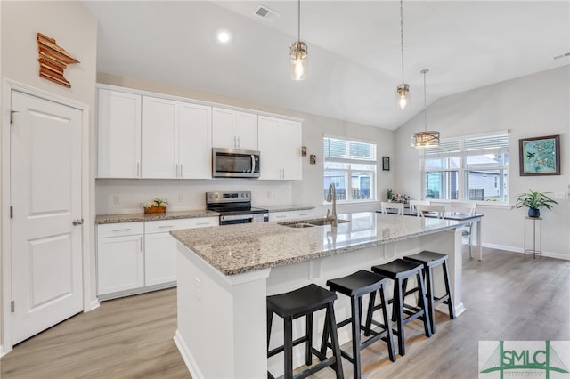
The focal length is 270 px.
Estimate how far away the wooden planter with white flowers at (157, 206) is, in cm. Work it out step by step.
Edges: (143, 206), (167, 204)
True size ≈ 33.2 cm
Size in pixels = √((167 - 143)² + (206 - 204)²) = 24 px
Distance from the camera = focal length × true size / size in pixels = 270 × 33.2 / 24 = 373.5 cm
